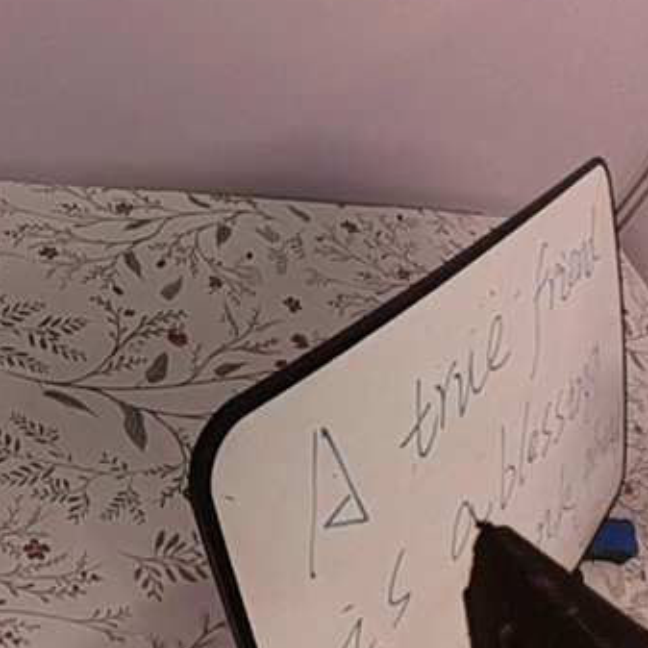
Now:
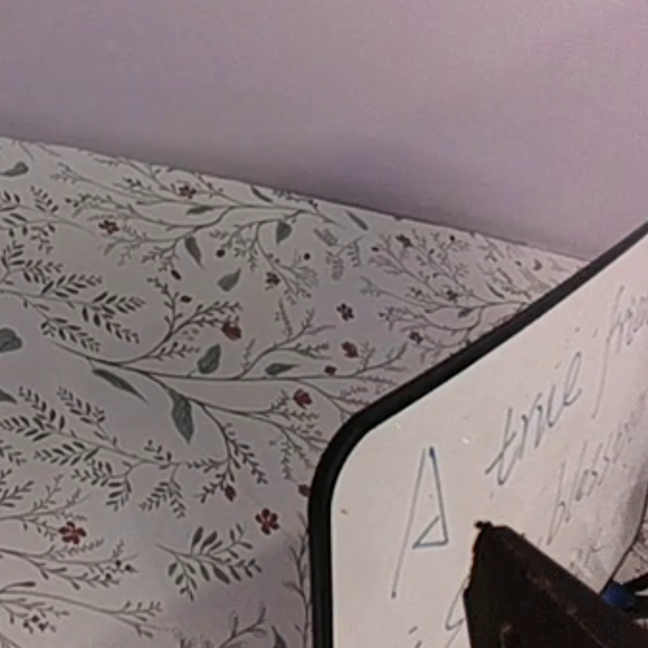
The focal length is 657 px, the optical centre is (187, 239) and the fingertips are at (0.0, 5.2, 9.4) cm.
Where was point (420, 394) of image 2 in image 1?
[297, 378]
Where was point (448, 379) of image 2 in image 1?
[331, 360]
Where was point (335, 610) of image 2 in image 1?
[244, 594]
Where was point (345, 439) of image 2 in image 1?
[214, 429]
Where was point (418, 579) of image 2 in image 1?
[339, 558]
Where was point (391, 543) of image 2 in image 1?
[296, 525]
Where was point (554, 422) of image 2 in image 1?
[480, 387]
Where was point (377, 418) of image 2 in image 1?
[249, 406]
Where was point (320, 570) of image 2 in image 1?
[215, 556]
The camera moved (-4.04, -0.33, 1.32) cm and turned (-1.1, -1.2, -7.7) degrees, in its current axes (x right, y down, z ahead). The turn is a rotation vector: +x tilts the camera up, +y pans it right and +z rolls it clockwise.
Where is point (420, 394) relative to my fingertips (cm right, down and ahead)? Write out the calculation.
Match in image 1: (297, 378)
Lens distortion: too large to triangulate
Depth ≈ 20.0 cm
Right of the camera ≈ 7.5 cm
Down from the camera ≈ 5.0 cm
Offset = (right, down, depth) - fingertips = (7.5, 5.0, 20.0) - (0.0, 5.2, 9.4) = (7.5, -0.2, 10.6) cm
Would the fingertips close on that exact spot? no
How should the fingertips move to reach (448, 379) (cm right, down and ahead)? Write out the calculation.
Match in image 1: (331, 360)
Lens distortion: too large to triangulate
Depth ≈ 21.0 cm
Right of the camera ≈ 9.0 cm
Down from the camera ≈ 4.8 cm
Offset = (right, down, depth) - fingertips = (9.0, 4.8, 21.0) - (0.0, 5.2, 9.4) = (9.0, -0.4, 11.6) cm
Would the fingertips close on that exact spot? no
